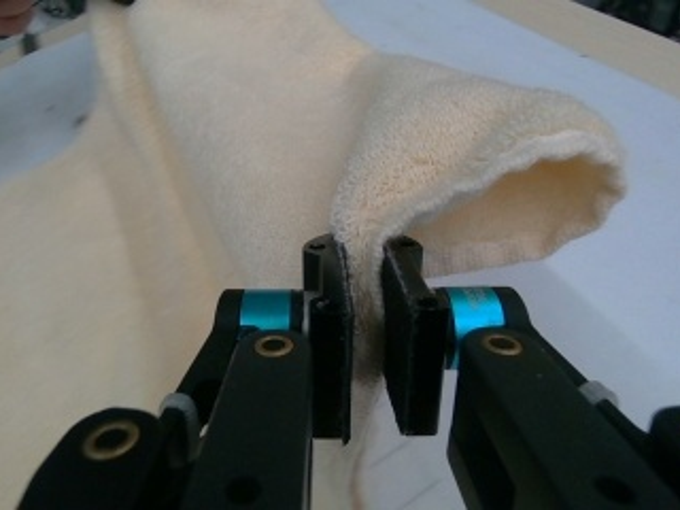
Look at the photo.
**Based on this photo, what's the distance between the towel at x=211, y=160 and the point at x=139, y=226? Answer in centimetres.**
They're about 12.8 cm apart.

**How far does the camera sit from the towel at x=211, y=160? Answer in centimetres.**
Close to 19.7 cm.

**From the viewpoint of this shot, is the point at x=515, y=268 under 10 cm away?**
no

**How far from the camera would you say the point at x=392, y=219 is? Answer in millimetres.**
Around 127 mm.

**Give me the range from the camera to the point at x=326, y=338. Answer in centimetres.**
About 8.0 cm.

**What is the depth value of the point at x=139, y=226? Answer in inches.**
11.7 in or so.

